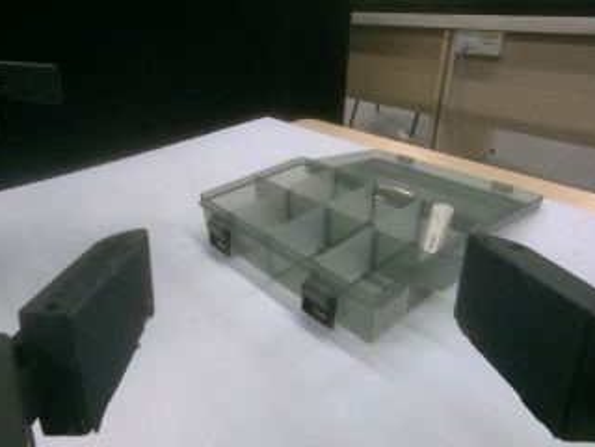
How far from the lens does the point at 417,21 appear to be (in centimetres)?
158.4

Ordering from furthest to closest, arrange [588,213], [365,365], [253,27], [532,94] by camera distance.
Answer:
[532,94]
[253,27]
[588,213]
[365,365]

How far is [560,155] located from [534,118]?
839mm

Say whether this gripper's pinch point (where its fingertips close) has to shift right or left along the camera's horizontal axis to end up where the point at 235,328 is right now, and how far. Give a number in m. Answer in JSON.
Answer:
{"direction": "left", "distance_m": 0.043}

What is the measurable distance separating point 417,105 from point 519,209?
5.028ft

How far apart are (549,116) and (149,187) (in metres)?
1.47

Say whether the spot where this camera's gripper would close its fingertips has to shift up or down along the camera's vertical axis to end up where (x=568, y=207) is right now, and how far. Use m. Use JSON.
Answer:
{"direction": "up", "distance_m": 0.024}

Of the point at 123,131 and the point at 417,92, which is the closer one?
the point at 123,131

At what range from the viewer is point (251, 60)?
51.23 inches

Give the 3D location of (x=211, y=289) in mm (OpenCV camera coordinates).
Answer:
(-67, 51, 306)

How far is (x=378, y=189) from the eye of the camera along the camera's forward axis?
14.48 inches

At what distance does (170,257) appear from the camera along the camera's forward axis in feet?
1.12

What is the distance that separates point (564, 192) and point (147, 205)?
468 mm

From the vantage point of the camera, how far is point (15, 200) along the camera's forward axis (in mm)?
437

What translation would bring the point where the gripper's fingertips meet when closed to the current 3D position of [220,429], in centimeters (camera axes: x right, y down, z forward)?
(-4.1, 9.9, 9.5)

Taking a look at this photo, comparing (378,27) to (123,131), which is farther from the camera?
(378,27)

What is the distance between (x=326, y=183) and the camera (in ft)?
1.30

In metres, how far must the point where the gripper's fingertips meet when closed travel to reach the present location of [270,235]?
0.18

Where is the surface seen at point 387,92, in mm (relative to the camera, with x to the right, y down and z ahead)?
(407, -598, 1879)

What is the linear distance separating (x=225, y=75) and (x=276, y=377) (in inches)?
45.83

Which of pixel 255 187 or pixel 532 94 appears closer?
pixel 255 187

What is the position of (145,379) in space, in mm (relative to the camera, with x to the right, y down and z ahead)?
(-91, 93, 235)

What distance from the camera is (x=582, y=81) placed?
4.390 feet

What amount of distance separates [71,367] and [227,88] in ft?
4.26

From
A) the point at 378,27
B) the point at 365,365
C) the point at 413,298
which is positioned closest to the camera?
the point at 365,365

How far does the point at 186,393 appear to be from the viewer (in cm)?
22.6

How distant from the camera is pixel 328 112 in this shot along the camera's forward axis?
5.583 feet
